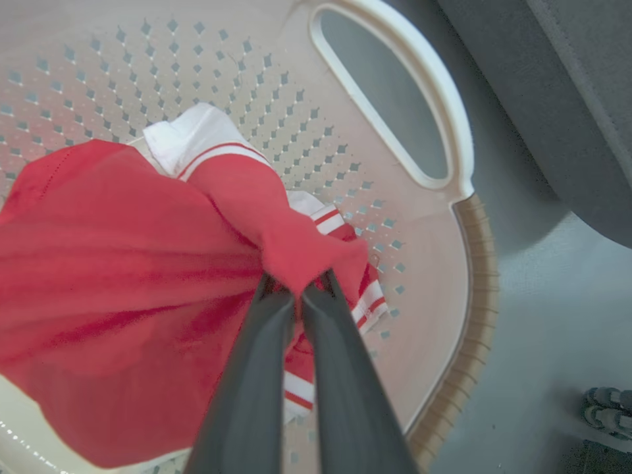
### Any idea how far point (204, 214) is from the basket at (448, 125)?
11 centimeters

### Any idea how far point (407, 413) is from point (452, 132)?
11 centimeters

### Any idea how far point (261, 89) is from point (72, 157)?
13 centimeters

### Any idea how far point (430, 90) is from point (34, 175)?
22 centimeters

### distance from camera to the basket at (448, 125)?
11 centimeters

